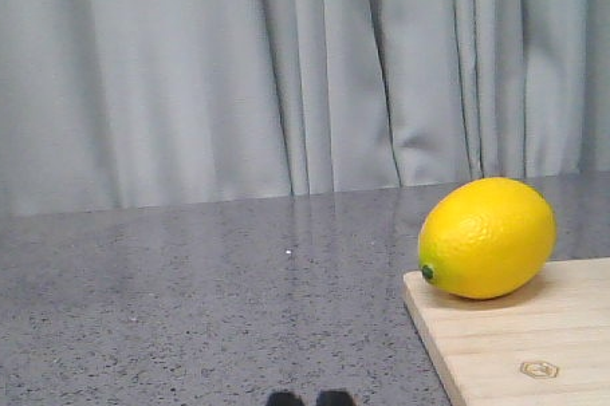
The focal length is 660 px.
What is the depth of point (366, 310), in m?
0.430
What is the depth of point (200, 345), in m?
0.399
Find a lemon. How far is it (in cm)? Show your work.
Pixel: (487, 237)
Opposite edges: (418, 237), (555, 237)
Size in the image = 555 - 418 = 137 px
Physical size ≈ 7.7 cm
Distance from the camera = focal length × physical size / size in the image = 660 × 7.7 / 137 = 37.1 cm
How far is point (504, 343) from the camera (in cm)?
33.3
